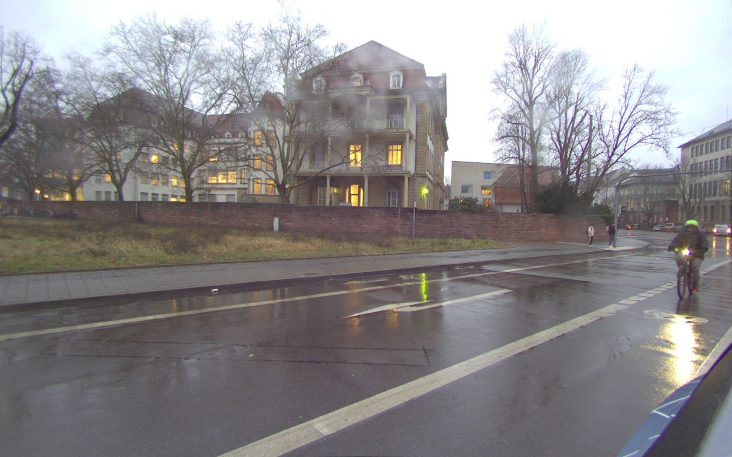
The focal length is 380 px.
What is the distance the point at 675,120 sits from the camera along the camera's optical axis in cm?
2946

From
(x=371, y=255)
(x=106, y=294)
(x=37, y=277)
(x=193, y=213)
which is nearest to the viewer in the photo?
(x=106, y=294)

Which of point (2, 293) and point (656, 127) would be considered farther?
point (656, 127)

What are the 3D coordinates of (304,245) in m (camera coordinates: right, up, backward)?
(-2.37, -0.84, -15.77)

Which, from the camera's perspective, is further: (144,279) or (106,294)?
(144,279)

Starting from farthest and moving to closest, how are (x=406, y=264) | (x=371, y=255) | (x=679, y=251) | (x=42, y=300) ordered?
(x=371, y=255)
(x=406, y=264)
(x=679, y=251)
(x=42, y=300)

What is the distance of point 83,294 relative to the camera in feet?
23.0

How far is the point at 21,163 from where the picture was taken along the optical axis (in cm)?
4251

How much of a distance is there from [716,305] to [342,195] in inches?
1542

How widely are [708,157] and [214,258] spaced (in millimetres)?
103491

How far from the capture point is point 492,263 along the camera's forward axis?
14981 mm

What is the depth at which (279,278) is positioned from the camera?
9.32 m

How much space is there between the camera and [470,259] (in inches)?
596

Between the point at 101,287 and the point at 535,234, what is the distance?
31219 millimetres

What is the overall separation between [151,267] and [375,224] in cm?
2226

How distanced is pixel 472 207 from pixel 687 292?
2240 cm

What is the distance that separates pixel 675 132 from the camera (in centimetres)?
2974

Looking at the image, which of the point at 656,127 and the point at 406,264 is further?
the point at 656,127

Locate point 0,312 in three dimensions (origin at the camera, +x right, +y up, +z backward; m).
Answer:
(-5.79, -1.36, -6.07)

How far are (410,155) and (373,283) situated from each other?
35.2 metres

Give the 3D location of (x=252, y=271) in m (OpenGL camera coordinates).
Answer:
(-2.83, -1.20, -9.90)

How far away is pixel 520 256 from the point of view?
17057 millimetres

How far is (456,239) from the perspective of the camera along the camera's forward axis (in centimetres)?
2488
